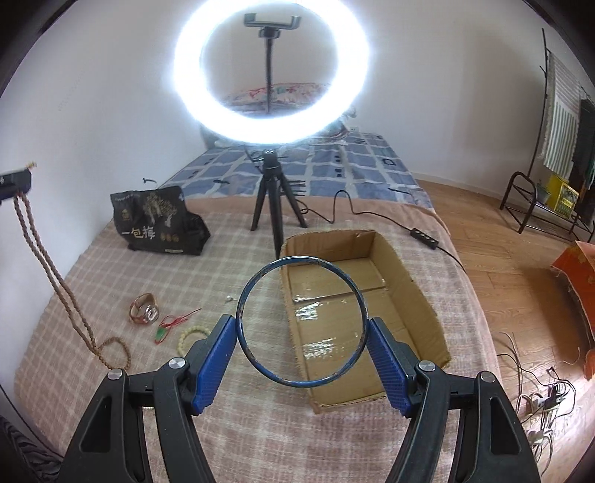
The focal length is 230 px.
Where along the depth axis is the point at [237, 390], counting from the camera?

Depth: 24.5 cm.

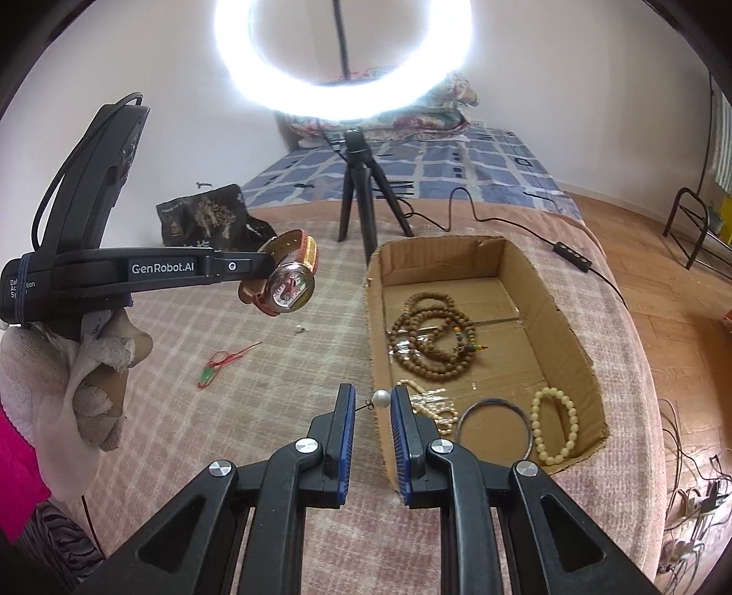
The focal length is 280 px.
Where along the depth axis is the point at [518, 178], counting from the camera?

Depth: 61.7 cm.

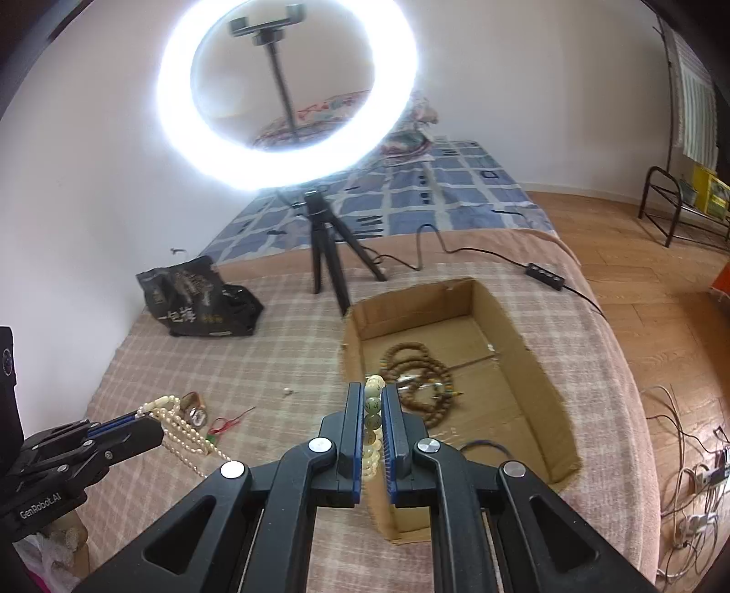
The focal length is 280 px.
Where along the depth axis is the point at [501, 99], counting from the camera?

Depth: 101.2 cm.

